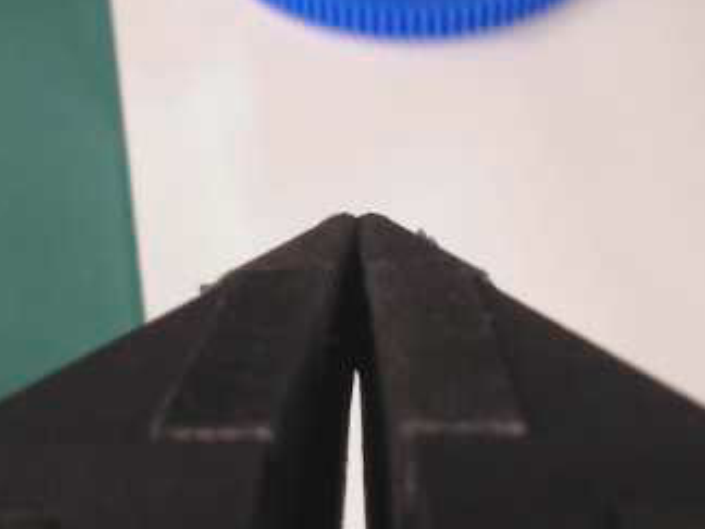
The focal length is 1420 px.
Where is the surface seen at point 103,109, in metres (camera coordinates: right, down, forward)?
(-0.084, -0.052, 0.478)

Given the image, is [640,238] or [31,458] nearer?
[31,458]

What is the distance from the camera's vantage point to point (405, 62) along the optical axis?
0.485 metres

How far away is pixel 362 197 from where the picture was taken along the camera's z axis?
44.8 centimetres

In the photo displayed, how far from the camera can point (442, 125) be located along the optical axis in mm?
466

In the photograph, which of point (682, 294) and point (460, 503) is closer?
point (460, 503)

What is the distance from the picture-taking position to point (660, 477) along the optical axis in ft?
0.262

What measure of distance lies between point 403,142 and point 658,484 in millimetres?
385

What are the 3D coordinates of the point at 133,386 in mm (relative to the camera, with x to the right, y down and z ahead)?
(-14, 8, 94)

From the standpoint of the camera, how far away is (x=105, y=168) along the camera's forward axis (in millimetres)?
461

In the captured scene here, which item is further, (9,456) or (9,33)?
(9,33)

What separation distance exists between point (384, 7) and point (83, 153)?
0.369ft

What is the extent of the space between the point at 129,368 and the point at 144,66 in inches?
15.86

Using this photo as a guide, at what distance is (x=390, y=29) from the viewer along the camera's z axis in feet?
1.598

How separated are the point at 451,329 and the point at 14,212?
364 mm

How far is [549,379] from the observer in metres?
0.095

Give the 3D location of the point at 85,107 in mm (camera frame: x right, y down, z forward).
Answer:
(-90, -53, 479)

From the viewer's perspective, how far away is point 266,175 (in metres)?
0.454

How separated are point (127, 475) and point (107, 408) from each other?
0.011 meters

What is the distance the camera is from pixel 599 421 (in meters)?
0.088

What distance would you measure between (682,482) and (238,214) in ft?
1.215
